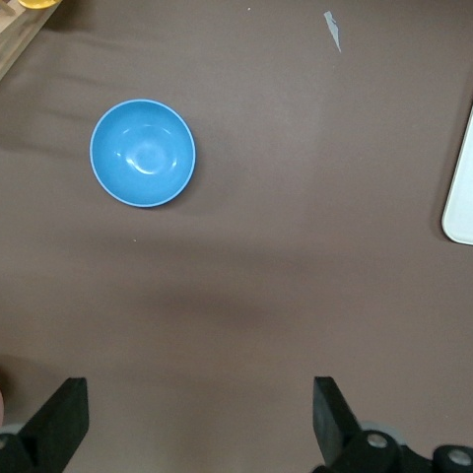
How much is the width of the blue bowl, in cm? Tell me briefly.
13.5 centimetres

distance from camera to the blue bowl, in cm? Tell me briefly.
Roughly 52.5 centimetres from the viewpoint.

